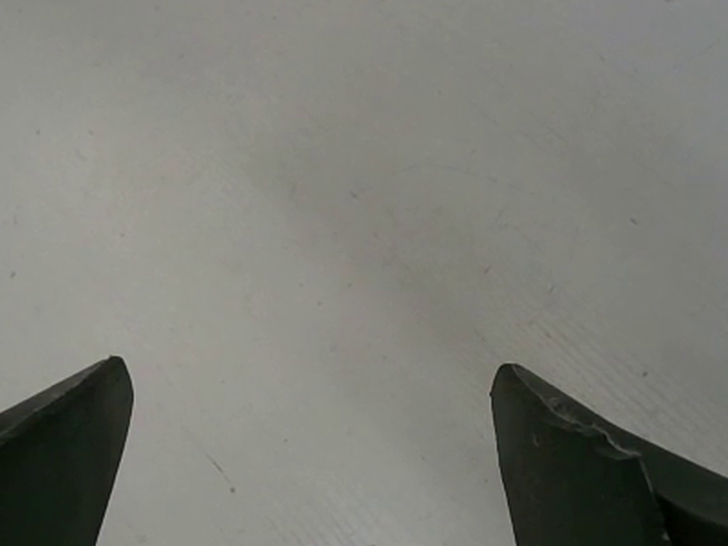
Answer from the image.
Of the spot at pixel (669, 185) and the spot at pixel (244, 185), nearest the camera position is the spot at pixel (669, 185).
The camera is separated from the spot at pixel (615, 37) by 0.351 m.
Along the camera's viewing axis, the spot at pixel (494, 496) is 0.304 m out.
